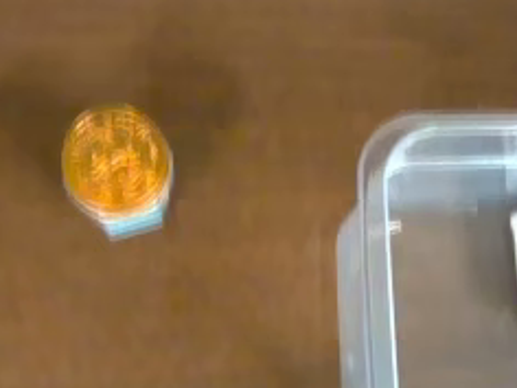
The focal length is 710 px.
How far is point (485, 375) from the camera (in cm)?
31.4
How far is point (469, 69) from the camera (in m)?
0.34
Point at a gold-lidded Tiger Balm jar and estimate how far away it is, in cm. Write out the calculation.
Location: (119, 165)
Opposite edges: (62, 172), (171, 172)
Size in pixels = 171 - 62 = 109 px
Real size: about 4.0 cm
Distance from the camera = focal length * real size / size in pixels = 710 * 4.0 / 109 = 26.1 cm
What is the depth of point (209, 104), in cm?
32.3
